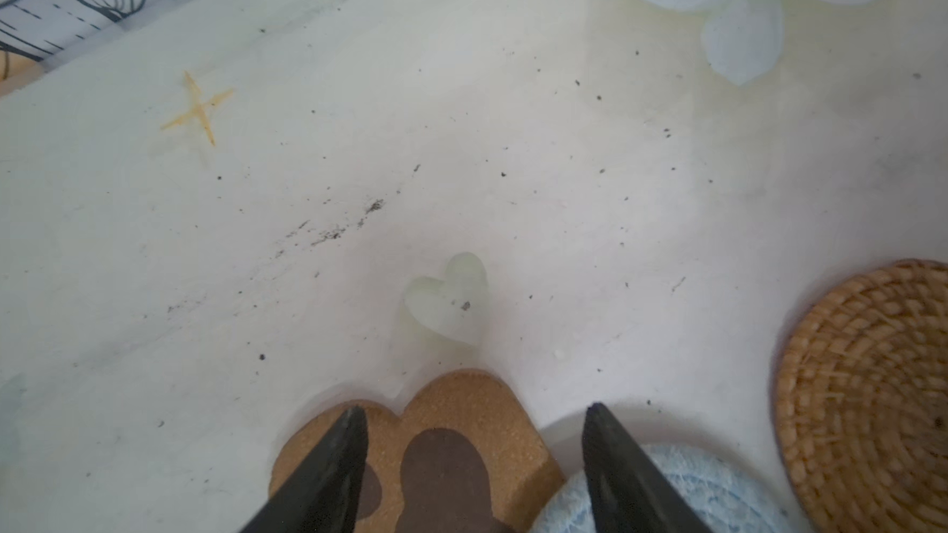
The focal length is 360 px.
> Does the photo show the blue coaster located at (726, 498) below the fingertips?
yes
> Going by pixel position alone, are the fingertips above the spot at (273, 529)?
yes
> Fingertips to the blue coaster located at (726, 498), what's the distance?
9 centimetres
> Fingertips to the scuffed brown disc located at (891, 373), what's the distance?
15 centimetres
